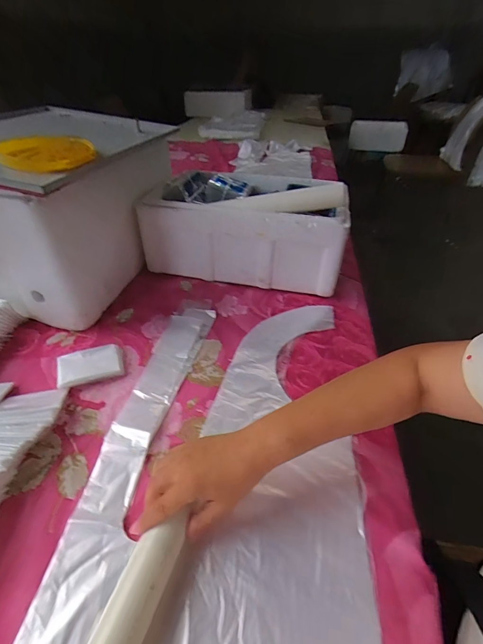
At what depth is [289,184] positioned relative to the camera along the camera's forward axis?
0.730 meters

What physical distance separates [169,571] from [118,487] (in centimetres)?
11.8

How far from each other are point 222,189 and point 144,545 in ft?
2.006

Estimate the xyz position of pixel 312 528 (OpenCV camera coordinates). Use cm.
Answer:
(7.5, 21.7, 34.4)

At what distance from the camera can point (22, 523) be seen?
0.342m

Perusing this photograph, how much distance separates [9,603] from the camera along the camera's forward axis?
296mm

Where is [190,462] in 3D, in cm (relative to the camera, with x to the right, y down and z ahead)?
(-4.9, 13.5, 31.5)

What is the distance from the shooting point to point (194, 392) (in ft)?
1.549

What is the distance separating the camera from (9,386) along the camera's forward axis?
0.457m

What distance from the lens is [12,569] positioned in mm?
314

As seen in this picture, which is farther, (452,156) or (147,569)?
(452,156)

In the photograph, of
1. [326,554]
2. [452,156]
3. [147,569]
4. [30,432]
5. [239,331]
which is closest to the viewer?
[147,569]

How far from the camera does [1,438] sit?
0.371 metres

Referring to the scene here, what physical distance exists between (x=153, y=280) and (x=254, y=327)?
0.243 meters

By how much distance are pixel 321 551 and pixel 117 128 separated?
797 millimetres

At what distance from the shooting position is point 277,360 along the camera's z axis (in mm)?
519

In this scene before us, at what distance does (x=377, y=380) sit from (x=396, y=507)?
147 millimetres

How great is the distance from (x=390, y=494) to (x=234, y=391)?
0.742 ft

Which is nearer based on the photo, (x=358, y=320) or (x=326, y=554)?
(x=326, y=554)

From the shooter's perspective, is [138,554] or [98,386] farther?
[98,386]

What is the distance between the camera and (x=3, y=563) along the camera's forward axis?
1.040 ft

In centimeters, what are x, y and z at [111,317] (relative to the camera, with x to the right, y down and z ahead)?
(-23.3, -0.9, 58.8)

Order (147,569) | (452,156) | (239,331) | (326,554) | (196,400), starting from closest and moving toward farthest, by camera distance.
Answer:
(147,569) < (326,554) < (196,400) < (239,331) < (452,156)
